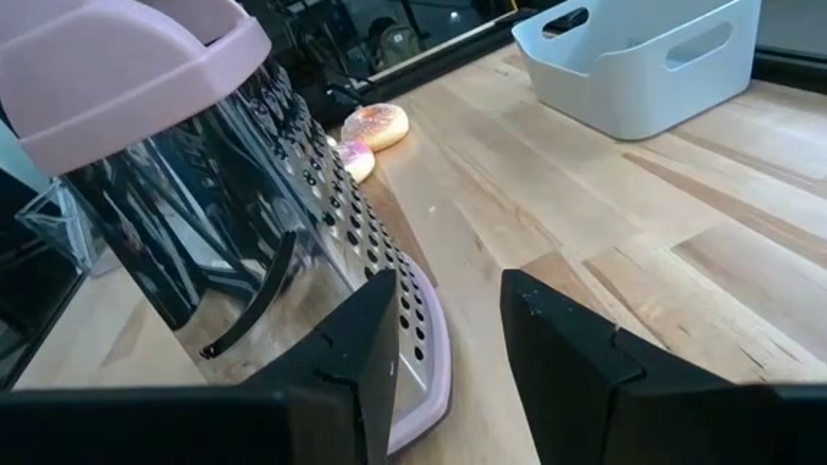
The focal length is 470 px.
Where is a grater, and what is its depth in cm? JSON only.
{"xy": [160, 114], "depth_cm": 15.4}
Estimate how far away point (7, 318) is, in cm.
223.1
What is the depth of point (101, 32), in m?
0.14
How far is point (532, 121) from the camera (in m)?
0.49
